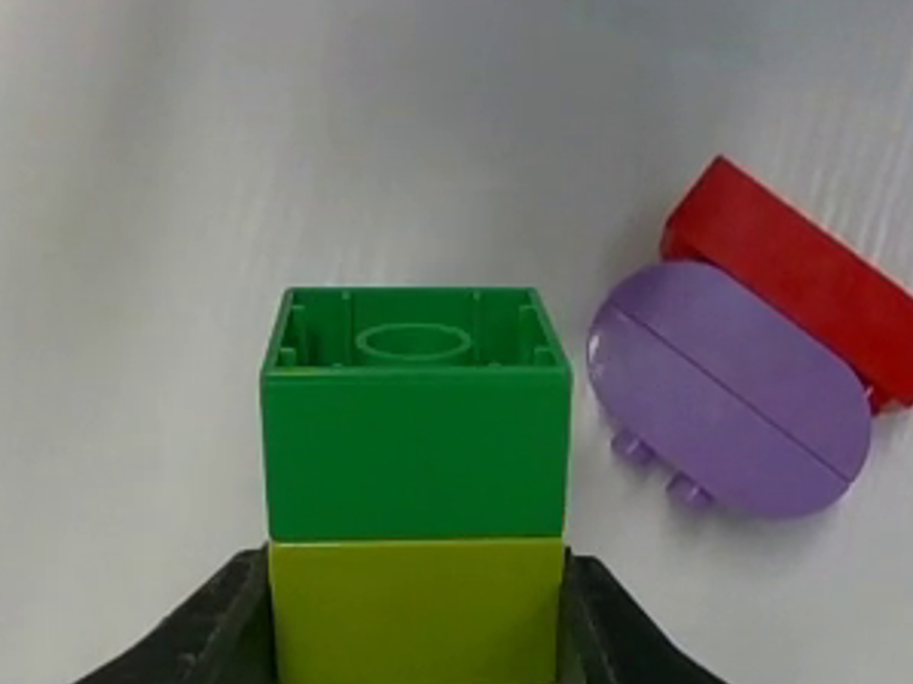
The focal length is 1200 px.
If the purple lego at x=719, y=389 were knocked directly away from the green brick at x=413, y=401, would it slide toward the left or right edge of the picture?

right

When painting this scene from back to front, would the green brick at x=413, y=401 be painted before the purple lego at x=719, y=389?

no

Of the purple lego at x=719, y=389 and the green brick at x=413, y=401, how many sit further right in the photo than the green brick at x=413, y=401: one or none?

one

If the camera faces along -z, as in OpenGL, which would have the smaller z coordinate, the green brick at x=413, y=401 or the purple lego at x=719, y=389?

the purple lego

